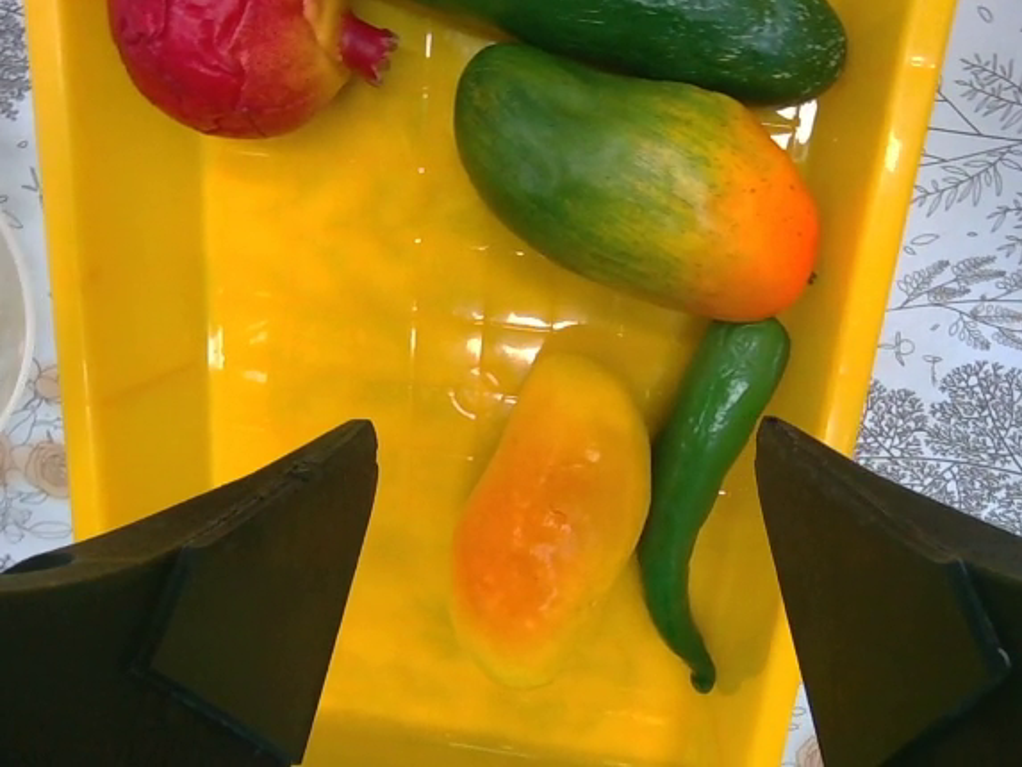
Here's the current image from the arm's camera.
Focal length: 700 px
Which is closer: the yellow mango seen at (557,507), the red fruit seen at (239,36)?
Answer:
The red fruit
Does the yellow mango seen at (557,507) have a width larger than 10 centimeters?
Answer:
No
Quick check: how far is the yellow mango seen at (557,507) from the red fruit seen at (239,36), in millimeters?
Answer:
162 millimeters
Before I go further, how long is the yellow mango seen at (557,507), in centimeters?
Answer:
10.9 centimeters
